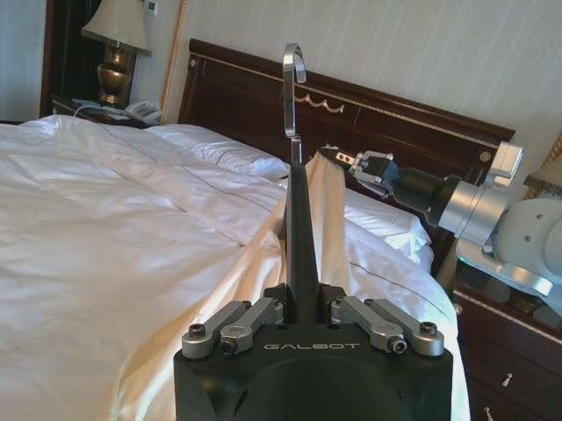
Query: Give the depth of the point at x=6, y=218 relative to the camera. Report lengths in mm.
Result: 778 mm.
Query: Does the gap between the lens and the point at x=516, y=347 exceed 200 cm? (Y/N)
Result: N.
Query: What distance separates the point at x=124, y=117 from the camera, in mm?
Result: 2235 mm.
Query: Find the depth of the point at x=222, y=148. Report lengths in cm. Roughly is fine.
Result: 193 cm.
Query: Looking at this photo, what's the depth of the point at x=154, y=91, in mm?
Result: 2563 mm.
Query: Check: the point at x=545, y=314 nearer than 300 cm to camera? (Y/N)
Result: Y.
